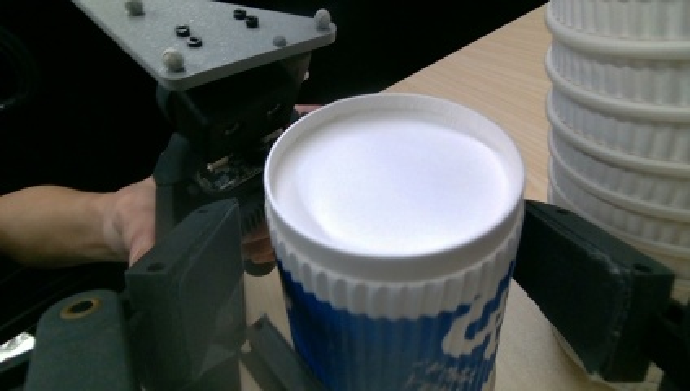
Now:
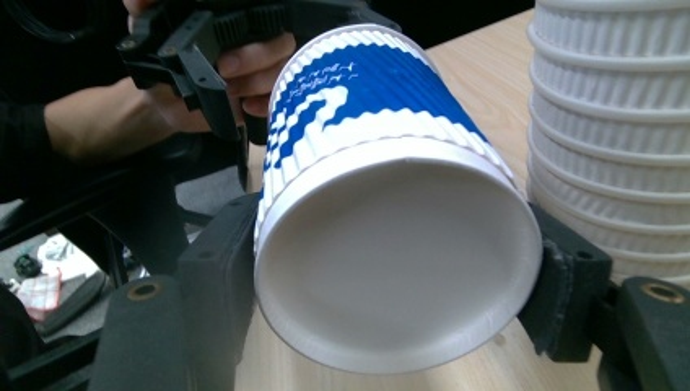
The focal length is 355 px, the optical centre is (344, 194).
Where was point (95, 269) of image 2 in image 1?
hidden
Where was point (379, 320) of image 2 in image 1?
out of view
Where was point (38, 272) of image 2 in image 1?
out of view
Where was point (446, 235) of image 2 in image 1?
out of view
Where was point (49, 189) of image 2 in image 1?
out of view
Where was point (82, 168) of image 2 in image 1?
[32, 271]
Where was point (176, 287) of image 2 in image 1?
on the gripper
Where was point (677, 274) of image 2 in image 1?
out of view
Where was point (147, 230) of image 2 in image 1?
hidden
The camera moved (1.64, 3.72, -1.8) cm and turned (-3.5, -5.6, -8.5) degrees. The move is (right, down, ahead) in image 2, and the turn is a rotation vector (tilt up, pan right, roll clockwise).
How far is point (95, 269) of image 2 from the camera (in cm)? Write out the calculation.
Match in image 1: hidden, so can't triangulate
Estimated depth ≈ 117.5 cm
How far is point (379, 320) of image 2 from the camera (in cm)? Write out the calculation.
Match in image 1: out of view, so can't triangulate
Estimated depth ≈ 7.8 cm
